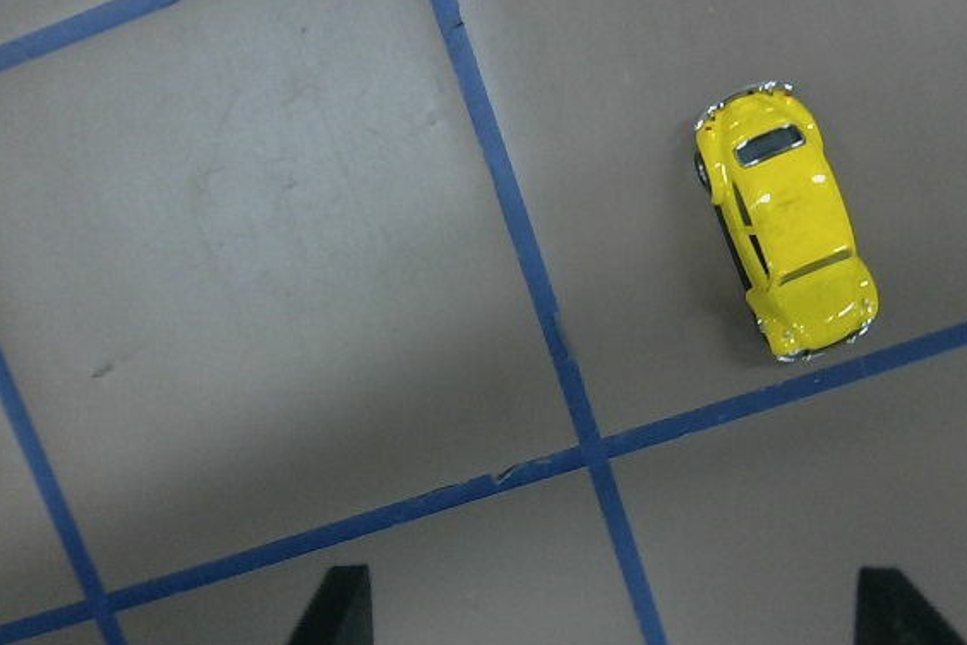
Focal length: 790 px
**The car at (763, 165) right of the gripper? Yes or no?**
Yes

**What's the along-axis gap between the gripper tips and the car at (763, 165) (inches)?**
5.9 in

